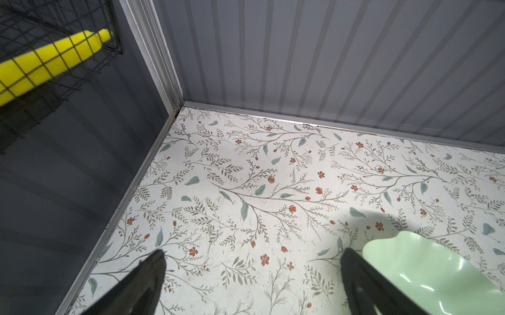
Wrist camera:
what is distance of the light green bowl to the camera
Approximately 0.278 m.

